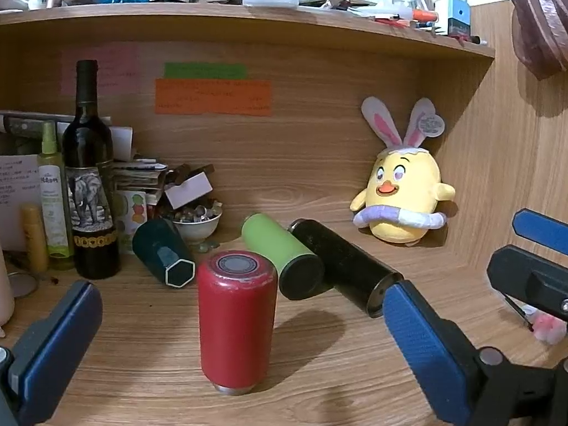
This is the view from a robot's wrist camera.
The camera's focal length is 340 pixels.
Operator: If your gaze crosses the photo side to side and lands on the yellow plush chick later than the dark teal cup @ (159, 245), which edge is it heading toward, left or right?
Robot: right
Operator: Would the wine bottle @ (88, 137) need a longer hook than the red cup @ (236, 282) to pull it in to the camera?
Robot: yes
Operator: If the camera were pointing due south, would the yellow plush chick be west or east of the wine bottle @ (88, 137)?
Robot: west
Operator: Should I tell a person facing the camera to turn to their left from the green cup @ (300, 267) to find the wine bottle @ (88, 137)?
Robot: no
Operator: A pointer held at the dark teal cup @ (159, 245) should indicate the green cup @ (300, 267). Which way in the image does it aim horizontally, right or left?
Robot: right
